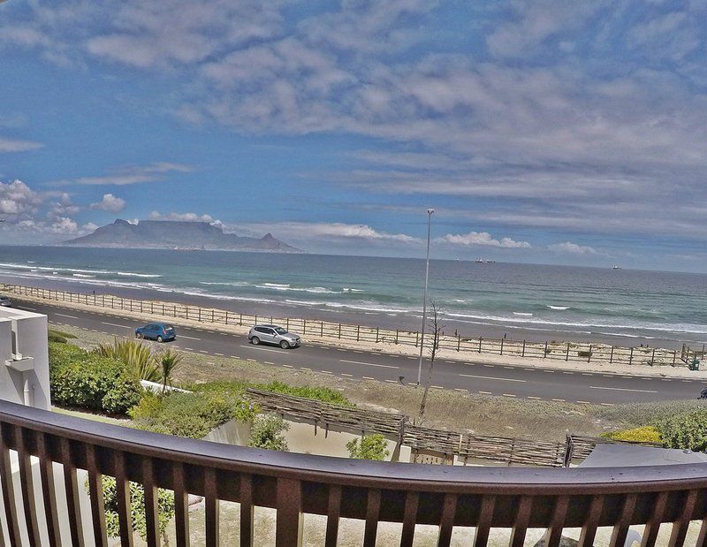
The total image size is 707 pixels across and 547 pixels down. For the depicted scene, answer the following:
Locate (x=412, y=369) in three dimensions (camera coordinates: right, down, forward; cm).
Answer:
(267, 437, 2111)

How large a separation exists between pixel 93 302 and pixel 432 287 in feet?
157

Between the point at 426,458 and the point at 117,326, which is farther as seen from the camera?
the point at 117,326

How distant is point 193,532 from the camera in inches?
134

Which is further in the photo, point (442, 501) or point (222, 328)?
point (222, 328)

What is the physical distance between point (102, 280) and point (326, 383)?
194 ft

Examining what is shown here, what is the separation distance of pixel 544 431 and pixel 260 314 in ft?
98.4

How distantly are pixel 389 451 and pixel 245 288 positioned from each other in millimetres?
54153

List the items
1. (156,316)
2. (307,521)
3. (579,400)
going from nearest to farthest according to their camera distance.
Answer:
(307,521) → (579,400) → (156,316)

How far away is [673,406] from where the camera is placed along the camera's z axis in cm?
1450

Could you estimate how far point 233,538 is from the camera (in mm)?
3074

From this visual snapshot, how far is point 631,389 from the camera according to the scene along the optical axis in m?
20.0

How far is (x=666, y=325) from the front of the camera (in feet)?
151

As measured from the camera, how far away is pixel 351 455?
29.8 feet

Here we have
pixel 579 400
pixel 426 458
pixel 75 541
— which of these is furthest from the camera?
pixel 579 400

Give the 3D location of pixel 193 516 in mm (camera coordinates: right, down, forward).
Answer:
(-1280, 1950, 3729)

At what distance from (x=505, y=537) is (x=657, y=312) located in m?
63.5

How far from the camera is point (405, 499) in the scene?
0.91 metres

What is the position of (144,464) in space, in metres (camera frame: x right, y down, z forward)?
(-0.46, 0.42, 1.02)

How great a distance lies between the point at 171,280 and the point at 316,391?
213 ft

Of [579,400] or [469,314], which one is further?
[469,314]

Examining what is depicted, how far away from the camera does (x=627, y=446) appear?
5824 millimetres

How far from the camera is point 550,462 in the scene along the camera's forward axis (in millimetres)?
9977
